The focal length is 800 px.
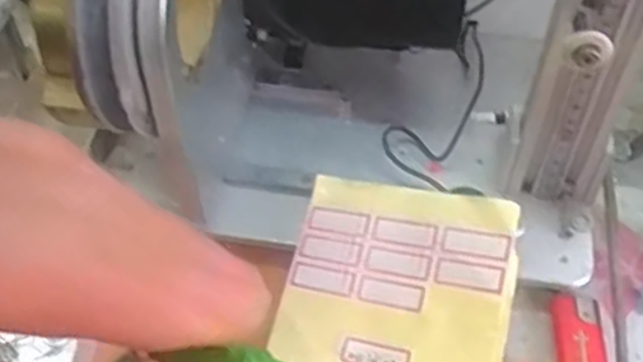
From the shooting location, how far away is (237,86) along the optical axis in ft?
1.426

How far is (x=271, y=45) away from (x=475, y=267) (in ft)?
0.642

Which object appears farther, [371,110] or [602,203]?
[371,110]

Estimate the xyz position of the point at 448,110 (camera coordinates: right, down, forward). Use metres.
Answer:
(0.080, -0.045, 0.509)

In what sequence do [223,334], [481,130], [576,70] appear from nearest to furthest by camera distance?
[223,334], [576,70], [481,130]

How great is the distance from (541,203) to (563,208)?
0.037 ft

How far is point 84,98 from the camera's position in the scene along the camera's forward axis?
0.320m

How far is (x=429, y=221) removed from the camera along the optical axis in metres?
0.385

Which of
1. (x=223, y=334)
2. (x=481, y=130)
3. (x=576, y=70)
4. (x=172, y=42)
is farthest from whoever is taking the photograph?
(x=481, y=130)

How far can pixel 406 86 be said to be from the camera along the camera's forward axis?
0.505 meters

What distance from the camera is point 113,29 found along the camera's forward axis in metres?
0.301

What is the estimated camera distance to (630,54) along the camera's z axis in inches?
13.94

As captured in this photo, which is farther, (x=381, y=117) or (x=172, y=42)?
(x=381, y=117)

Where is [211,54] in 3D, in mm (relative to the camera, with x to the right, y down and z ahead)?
(-53, -62, 388)

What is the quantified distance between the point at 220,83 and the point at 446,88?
167mm

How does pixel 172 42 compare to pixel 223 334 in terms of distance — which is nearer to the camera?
pixel 223 334

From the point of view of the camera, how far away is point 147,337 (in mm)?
108

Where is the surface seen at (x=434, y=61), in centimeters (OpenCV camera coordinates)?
(7.0, -7.4, 50.4)

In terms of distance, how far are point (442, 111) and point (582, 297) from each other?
15.0cm

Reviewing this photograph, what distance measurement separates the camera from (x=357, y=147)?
505 mm

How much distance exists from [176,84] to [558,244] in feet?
0.699

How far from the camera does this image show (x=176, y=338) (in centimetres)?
10.8

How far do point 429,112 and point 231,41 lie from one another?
15.0 cm
